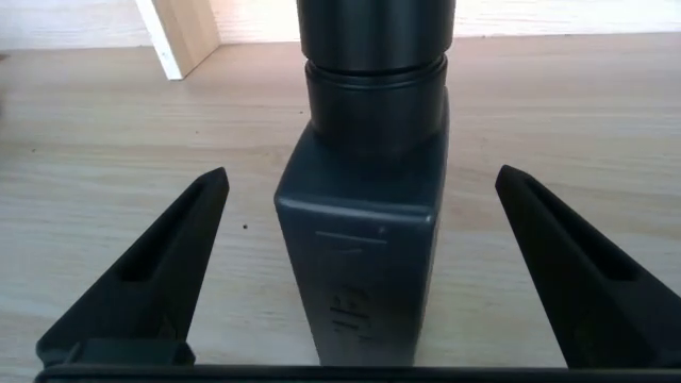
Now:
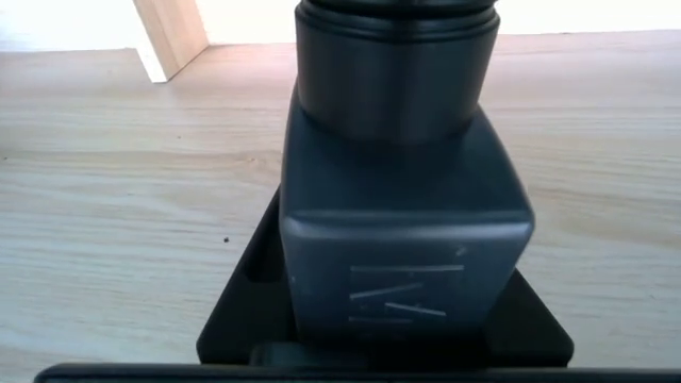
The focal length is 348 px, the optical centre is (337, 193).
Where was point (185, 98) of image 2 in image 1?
[201, 95]
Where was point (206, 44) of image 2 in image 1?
[219, 43]
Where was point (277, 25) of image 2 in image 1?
[288, 25]
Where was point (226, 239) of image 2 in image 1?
[244, 226]
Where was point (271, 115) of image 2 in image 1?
[284, 112]
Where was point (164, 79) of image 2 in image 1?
[180, 76]
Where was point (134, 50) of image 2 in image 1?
[150, 48]
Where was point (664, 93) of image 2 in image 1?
[659, 94]
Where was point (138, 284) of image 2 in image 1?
hidden
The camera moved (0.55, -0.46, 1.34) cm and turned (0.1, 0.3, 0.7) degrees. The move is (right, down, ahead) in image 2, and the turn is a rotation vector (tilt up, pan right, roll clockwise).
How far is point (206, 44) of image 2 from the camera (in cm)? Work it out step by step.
Same point in image 1: (219, 43)
Lens distortion: small
Corrected for the turn = (219, 43) rotated by (-0.1, -0.3, -0.7) degrees = (215, 45)
Parallax in x = 215 - 206 = 9 px, too small to triangulate
Estimated depth ~ 39.8 cm
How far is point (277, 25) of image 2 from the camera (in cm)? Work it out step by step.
Same point in image 1: (288, 25)
Lens distortion: small
Corrected for the turn = (288, 25) rotated by (-0.1, -0.3, -0.7) degrees = (284, 26)
Parallax in x = 284 - 277 = 7 px, too small to triangulate
Estimated depth ~ 36.6 cm
